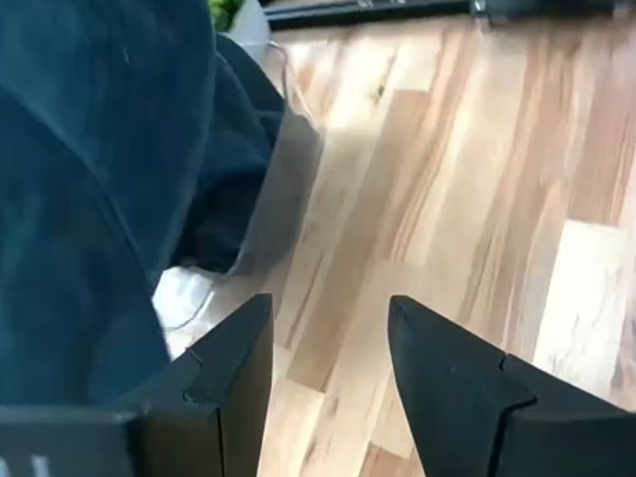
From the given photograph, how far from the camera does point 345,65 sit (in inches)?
19.33

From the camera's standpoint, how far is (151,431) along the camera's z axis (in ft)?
0.11

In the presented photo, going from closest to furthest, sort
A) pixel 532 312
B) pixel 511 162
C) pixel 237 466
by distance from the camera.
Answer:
pixel 237 466 → pixel 532 312 → pixel 511 162

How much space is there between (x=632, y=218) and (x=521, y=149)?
0.309 feet

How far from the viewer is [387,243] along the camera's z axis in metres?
0.38

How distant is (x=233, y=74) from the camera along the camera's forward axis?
37.8cm

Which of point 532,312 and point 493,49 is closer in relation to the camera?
point 532,312

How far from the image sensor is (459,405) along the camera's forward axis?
0.07 metres

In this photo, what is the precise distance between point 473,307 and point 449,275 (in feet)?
0.10

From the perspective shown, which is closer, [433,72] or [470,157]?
[470,157]

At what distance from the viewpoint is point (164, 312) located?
0.46 meters

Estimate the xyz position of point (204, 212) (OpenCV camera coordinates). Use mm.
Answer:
(-94, -21, 366)

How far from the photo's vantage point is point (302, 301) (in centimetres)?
39.5

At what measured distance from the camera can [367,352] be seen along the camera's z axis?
35.2cm

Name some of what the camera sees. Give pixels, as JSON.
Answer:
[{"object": "hat", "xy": [4, 196]}]

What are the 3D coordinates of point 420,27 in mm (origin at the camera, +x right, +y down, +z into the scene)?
(105, -218, 468)

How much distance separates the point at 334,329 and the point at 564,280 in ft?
0.57

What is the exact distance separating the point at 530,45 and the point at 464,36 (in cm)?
6.2
